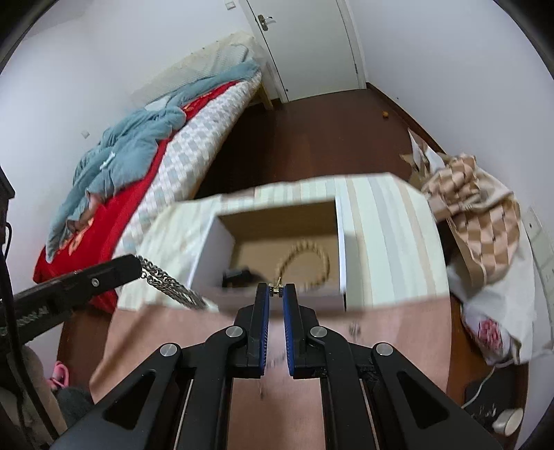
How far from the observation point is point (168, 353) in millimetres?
61

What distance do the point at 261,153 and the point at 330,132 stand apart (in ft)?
1.645

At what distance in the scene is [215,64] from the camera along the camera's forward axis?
4.897ft

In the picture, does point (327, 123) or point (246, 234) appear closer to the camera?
point (246, 234)

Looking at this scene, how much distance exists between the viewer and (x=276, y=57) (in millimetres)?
1536

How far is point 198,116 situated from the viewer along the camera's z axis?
88.7cm

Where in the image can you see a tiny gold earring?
(276,288)

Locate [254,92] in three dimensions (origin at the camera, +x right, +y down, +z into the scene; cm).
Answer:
(-16.0, -107.6, 134.1)

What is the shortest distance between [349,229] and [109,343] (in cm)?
51.1

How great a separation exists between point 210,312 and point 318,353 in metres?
0.256

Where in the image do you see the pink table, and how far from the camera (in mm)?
[398,329], 198 mm

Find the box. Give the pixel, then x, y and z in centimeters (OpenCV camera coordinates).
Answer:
[211, 249], at (-8.8, 2.0, 28.5)

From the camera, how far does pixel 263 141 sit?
1507 millimetres

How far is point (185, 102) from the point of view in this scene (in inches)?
58.06

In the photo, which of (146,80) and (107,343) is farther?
(146,80)

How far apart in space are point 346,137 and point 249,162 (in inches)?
26.25

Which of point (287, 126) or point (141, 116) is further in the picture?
point (287, 126)

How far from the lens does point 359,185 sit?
1.096 feet

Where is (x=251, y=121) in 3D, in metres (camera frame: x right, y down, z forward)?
(-0.235, -1.115, 1.871)

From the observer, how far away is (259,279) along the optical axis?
0.293 metres
